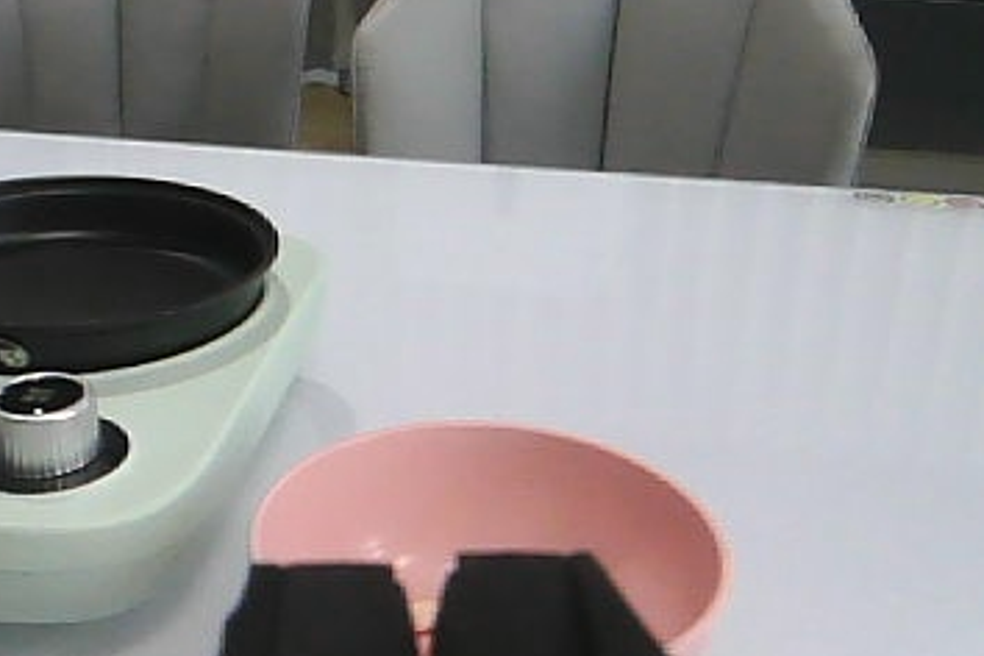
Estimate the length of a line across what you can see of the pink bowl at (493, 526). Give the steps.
Real size ≈ 13.2 cm
Edges: (254, 533), (723, 543)
Size in the image = √((723 - 254)² + (543 - 533)²) = 469 px
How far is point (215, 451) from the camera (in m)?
0.422
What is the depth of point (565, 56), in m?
1.340
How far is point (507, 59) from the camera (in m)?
1.335
